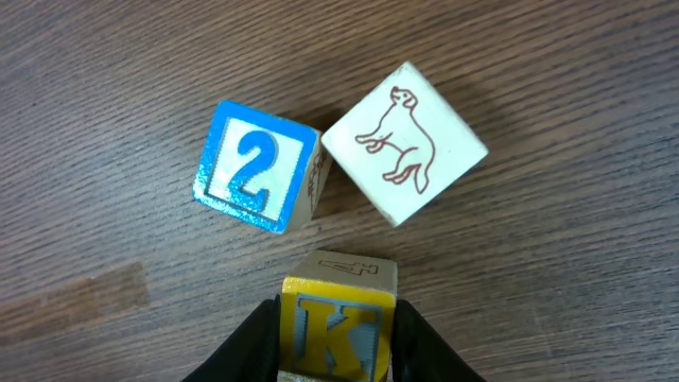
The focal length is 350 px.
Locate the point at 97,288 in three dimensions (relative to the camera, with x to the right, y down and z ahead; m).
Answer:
(-0.097, 0.040, 0.138)

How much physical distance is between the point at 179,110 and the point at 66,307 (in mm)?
95

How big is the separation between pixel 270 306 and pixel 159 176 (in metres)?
0.07

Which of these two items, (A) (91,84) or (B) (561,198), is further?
(A) (91,84)

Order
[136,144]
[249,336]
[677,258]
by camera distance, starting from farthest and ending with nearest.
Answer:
[136,144]
[677,258]
[249,336]

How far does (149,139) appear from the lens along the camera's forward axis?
0.428 ft

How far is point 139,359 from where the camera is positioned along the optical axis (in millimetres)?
135

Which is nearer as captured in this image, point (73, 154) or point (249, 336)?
point (249, 336)

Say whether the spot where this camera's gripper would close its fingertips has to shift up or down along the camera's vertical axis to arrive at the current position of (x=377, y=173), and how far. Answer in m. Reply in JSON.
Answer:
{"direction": "up", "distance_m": 0.039}

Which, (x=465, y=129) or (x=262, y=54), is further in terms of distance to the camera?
(x=262, y=54)

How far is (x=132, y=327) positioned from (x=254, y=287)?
0.06m

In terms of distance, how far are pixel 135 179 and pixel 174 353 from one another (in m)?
0.07

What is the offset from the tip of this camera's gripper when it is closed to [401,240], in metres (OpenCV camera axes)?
(0.022, -0.018, 0.019)

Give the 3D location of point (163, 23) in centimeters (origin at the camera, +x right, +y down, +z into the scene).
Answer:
(-6.4, -6.2, 12.7)

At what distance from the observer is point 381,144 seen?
0.08m

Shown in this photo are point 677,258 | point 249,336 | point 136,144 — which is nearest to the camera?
point 249,336

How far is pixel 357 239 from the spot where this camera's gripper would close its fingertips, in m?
0.03

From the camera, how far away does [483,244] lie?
110 millimetres

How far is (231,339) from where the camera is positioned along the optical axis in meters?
0.07

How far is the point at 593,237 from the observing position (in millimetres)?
103

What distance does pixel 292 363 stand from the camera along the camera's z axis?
0.09 meters

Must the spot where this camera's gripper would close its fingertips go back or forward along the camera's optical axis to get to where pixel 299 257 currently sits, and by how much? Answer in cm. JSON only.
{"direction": "forward", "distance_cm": 2.6}

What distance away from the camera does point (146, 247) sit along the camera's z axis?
5.22 inches

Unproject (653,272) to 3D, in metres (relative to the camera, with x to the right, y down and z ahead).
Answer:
(0.094, 0.024, 0.101)

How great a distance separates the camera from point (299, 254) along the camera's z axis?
121 mm

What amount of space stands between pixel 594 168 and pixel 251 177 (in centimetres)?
10.1

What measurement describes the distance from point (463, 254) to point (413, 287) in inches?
0.77
